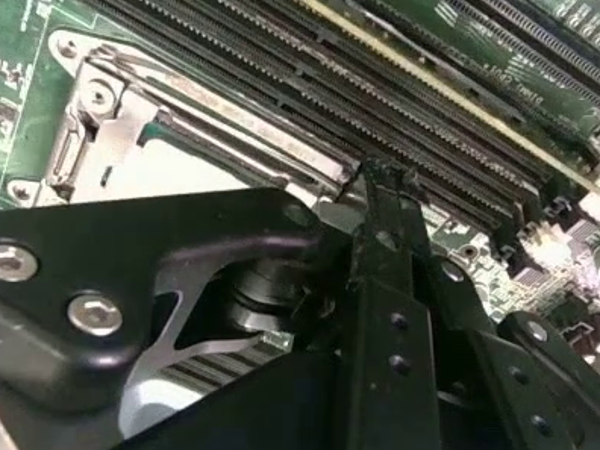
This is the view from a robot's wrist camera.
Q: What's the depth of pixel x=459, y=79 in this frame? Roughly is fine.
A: Somewhere near 15 cm.
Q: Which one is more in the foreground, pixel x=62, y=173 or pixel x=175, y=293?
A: Pixel x=175, y=293, I think.
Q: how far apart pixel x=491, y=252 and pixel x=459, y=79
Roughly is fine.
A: About 5 cm, straight-line.
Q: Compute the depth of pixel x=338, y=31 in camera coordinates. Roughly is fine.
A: That's 14 cm.
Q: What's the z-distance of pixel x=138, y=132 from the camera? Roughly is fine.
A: Its depth is about 16 cm.
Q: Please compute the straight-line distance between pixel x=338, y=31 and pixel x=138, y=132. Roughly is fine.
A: It's about 6 cm.
